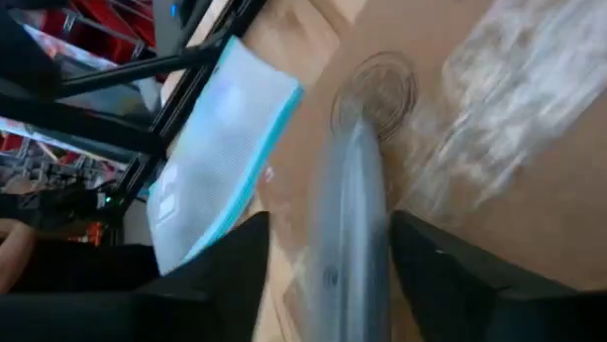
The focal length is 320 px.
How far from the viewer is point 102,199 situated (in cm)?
72.0

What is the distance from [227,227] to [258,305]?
0.320 m

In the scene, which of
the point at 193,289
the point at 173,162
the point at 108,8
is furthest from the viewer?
the point at 108,8

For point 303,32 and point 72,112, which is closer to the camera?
point 303,32

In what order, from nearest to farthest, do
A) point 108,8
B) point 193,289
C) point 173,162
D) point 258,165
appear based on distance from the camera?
point 193,289, point 258,165, point 173,162, point 108,8

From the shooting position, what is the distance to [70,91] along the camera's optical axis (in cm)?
48.2

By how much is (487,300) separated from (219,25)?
55.9 cm

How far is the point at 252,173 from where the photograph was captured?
1.239 feet

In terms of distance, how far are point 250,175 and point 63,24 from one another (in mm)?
2066

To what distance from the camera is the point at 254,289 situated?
3.31 inches

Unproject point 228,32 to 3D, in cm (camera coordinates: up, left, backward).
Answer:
(21.2, 11.5, -49.5)

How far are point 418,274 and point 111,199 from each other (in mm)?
791

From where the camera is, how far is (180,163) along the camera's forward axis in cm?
46.0

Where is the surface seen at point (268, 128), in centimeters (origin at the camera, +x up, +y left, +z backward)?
(4.8, 3.9, -36.5)

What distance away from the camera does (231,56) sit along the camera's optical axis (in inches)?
18.90

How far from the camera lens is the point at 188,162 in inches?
17.88

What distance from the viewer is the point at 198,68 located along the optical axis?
0.546 metres

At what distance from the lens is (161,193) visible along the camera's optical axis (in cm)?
46.8

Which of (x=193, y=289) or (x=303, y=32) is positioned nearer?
(x=193, y=289)

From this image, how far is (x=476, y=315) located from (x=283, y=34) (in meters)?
0.423

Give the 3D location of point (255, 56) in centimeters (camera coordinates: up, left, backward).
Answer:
(15.4, 6.4, -43.5)

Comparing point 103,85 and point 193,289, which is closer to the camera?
point 193,289

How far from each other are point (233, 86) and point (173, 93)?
7.98 inches
